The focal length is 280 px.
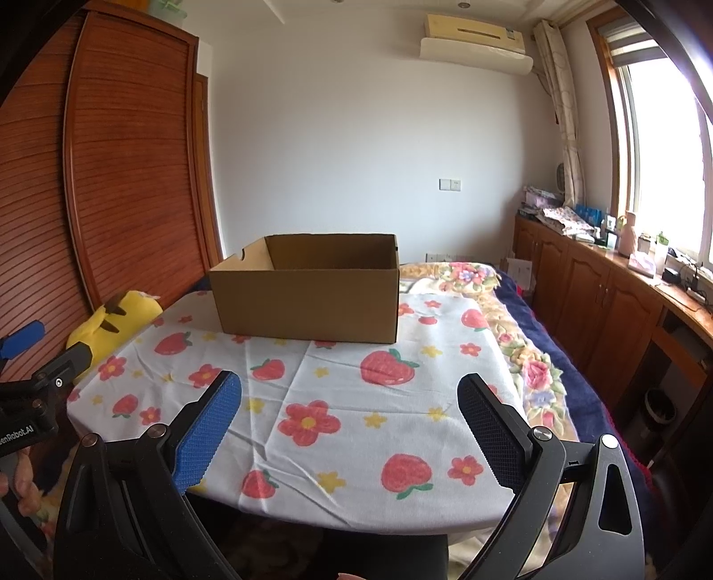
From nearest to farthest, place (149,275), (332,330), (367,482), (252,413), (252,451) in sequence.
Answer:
(367,482) → (252,451) → (252,413) → (332,330) → (149,275)

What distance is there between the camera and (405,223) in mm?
2052

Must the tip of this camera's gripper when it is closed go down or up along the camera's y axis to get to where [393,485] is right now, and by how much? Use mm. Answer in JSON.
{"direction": "down", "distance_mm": 138}

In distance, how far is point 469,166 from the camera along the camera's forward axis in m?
1.778

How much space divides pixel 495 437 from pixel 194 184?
1.411 metres

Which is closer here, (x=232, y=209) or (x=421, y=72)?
(x=421, y=72)

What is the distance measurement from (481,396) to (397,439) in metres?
0.205

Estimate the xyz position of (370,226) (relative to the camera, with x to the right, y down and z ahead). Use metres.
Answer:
(0.165, -0.540, 2.098)

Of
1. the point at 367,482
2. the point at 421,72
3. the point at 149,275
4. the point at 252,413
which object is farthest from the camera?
the point at 421,72

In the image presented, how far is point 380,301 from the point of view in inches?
15.28

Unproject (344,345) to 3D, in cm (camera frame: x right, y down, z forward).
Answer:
(-0.8, 7.7, 42.3)

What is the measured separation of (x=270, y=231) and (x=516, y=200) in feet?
6.754

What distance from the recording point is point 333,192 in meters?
2.014

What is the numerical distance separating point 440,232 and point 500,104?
1214mm

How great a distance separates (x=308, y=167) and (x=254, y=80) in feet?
3.066

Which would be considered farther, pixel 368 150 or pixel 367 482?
pixel 368 150

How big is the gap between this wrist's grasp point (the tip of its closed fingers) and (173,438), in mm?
87

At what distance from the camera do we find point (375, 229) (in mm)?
2104

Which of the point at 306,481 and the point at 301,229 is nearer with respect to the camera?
the point at 306,481

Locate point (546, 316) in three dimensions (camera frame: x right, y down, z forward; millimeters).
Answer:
(1297, 134, 1467)

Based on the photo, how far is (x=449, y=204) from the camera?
193.4 centimetres

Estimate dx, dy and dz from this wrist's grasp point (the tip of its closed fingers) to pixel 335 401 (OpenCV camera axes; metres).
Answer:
(-0.018, 0.090, 0.184)

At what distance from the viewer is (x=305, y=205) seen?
207.9cm

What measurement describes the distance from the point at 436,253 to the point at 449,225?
25.9 cm

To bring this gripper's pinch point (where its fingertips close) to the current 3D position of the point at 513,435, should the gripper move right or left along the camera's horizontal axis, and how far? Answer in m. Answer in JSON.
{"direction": "right", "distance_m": 0.048}

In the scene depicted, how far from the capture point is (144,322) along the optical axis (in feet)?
2.036

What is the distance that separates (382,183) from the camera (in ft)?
6.362
